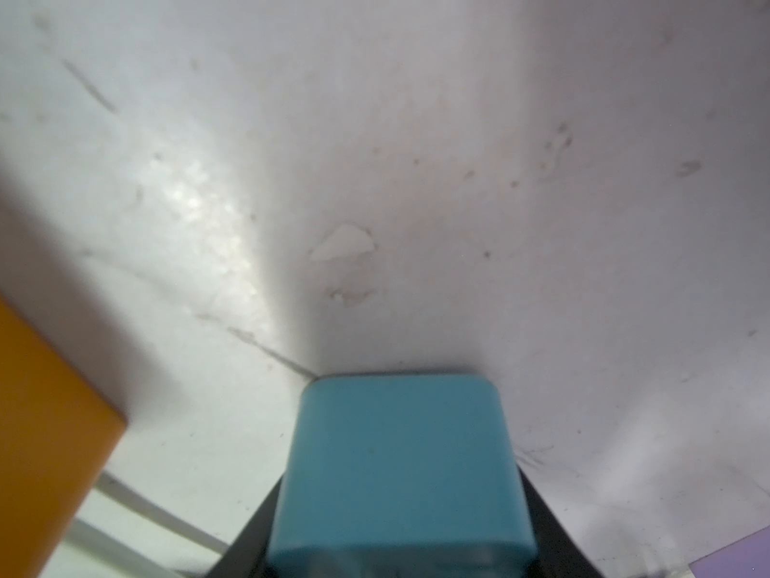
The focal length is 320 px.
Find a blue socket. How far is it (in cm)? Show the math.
Position in the image: (400, 471)
Edge pixels: (284, 475), (519, 475)
Apparent size = 519 - 284 = 235 px
True size ~ 4.7 cm
Depth = focal length * true size / apparent size = 320 * 4.7 / 235 = 6.4 cm
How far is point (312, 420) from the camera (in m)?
0.069
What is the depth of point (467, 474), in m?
0.063
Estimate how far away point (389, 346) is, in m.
0.072
